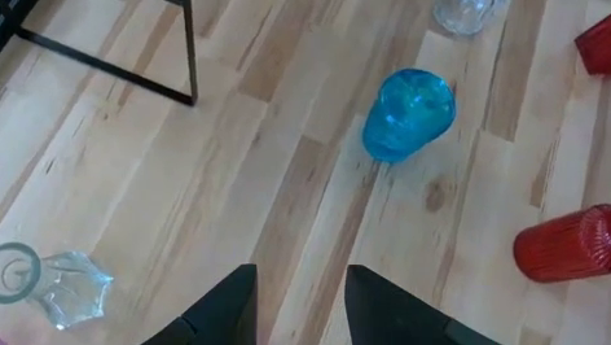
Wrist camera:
Aligning the TCP with the red vase seen at [590, 244] requires a shift to the right.
The left/right gap between the gripper fingers and the blue vase seen at [412, 116] measures 11.4cm to the right.
The distance from the camera to the red vase seen at [590, 244] comes out to 34.2cm.
Along the gripper's pointing direction, the blue vase seen at [412, 116] lies ahead of the fingertips by 27.6cm.
The vertical component of the blue vase seen at [412, 116]'s offset from the gripper axis, in the wrist image, is 0.9cm up.
